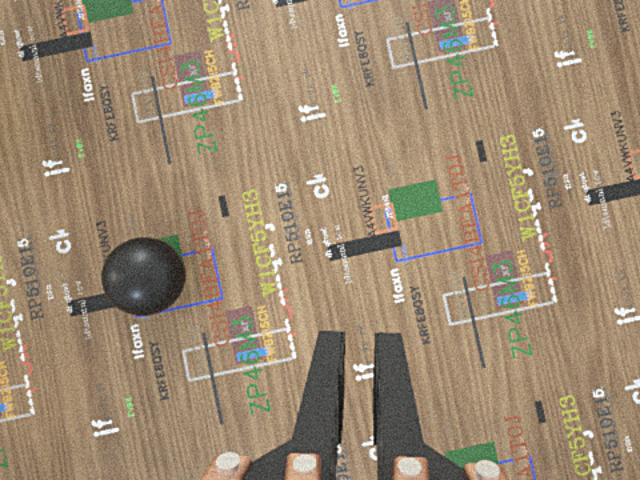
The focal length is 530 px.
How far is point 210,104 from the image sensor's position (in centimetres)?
31.9

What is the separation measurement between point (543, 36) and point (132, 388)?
1.040 feet

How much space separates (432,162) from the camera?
1.014 ft

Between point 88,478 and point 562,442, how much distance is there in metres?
0.273

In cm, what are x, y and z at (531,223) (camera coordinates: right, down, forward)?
(12.3, -1.0, 30.4)

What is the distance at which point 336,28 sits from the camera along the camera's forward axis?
31.6 cm

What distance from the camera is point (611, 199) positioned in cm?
30.1

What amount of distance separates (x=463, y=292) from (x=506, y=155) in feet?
0.277

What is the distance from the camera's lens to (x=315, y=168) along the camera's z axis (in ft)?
1.029

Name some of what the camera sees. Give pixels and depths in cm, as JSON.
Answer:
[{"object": "ball", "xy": [143, 276], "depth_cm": 27.5}]

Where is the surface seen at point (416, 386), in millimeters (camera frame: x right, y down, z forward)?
(56, 84, 304)

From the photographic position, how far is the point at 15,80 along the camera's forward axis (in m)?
0.328

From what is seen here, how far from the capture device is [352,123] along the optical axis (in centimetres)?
31.3

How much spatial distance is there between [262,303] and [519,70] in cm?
20.4

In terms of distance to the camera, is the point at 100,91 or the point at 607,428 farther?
the point at 100,91

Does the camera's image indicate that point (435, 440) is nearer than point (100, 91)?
Yes

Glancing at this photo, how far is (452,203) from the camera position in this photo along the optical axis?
30.7 cm
